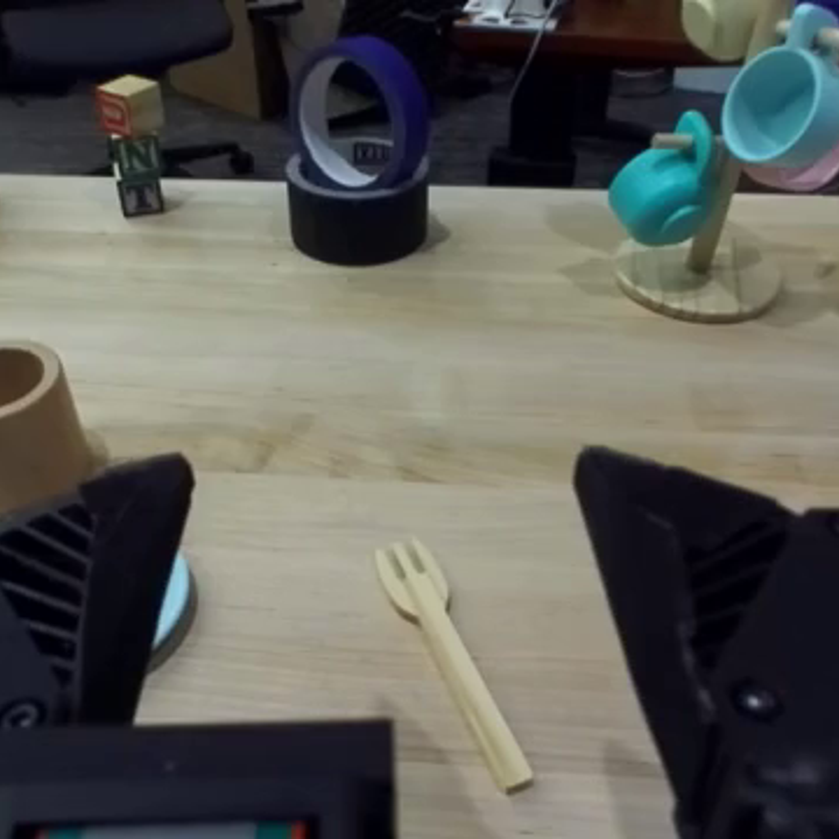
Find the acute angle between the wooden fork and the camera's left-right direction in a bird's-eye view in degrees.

~67°

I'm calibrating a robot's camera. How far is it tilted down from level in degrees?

~41°

